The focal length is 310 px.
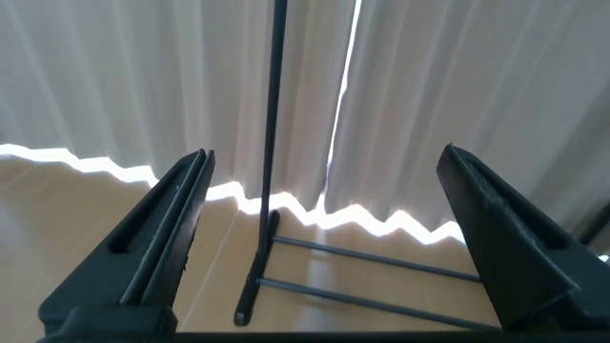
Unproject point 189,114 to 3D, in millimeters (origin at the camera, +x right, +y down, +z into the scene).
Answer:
(-358, -165, 1010)

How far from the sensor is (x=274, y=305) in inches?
31.52

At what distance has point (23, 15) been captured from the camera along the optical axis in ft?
3.019

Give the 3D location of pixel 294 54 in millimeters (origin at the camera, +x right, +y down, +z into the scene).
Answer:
(-13, -299, 838)

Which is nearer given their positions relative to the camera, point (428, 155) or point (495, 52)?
point (495, 52)

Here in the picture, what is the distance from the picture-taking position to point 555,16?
0.688 meters

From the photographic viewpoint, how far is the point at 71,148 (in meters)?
1.166

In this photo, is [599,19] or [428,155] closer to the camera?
[599,19]

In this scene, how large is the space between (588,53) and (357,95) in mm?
527

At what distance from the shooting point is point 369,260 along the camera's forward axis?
3.095ft

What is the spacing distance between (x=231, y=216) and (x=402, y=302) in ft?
1.927

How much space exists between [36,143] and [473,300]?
1632 millimetres

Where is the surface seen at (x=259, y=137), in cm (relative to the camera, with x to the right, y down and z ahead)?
(-12.0, -8.5, 94.8)

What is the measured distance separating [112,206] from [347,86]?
0.866 m

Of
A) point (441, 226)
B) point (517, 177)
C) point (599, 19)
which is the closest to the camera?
point (599, 19)

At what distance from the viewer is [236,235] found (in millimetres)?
974

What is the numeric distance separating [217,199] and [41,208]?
565mm

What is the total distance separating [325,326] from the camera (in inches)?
30.32

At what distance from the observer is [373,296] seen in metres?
0.845

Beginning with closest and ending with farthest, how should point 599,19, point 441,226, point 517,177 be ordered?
point 599,19
point 517,177
point 441,226

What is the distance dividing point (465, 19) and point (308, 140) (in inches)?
20.02

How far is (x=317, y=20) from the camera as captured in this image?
2.570ft

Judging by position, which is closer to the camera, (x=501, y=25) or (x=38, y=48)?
(x=501, y=25)
